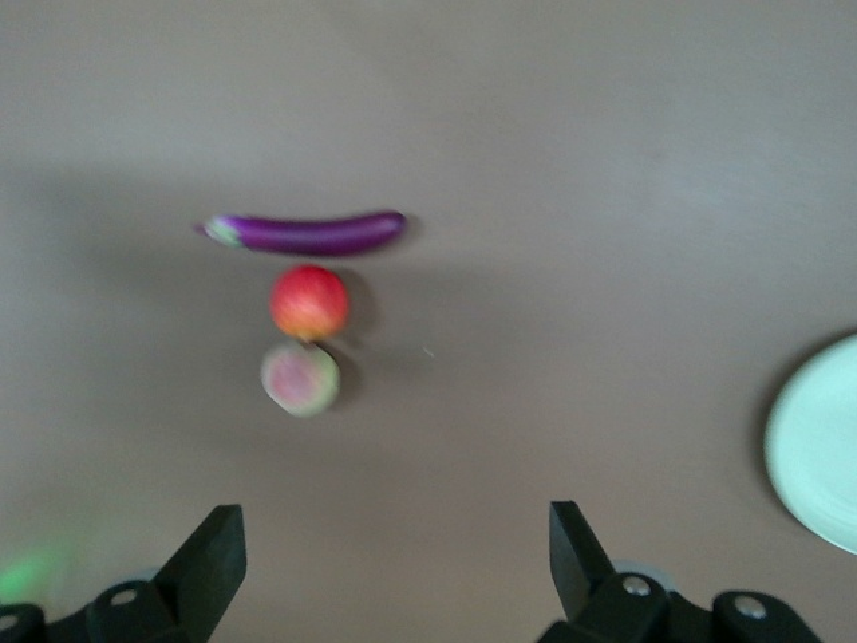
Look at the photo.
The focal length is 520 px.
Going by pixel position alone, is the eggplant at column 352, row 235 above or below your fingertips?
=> above
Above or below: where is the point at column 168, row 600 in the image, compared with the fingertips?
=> below
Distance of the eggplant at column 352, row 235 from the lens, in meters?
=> 0.533
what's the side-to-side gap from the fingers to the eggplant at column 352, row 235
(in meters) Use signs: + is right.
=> -0.067
